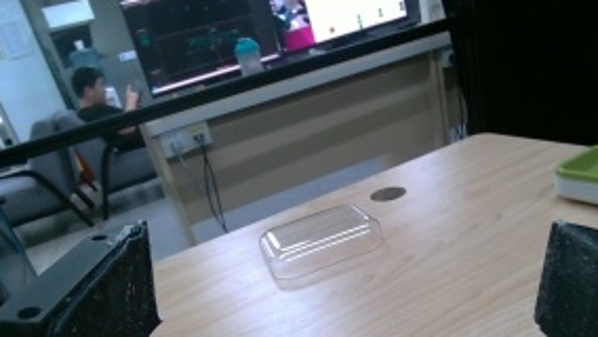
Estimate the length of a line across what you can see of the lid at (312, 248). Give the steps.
Actual span ≈ 14.6 cm
Endpoints: (265, 265), (380, 224)
Span in pixels = √((380 - 265)² + (265 - 224)²) = 122 px
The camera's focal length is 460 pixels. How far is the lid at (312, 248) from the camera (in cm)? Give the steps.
Distance from the camera = focal length · actual span / span in pixels = 460 · 14.6 / 122 = 55.0 cm
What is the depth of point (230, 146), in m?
1.498
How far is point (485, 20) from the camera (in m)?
1.158
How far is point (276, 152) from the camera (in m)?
1.562
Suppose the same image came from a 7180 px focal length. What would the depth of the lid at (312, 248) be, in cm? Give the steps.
Distance from the camera = focal length · actual span / span in pixels = 7180 · 14.6 / 122 = 859.2 cm
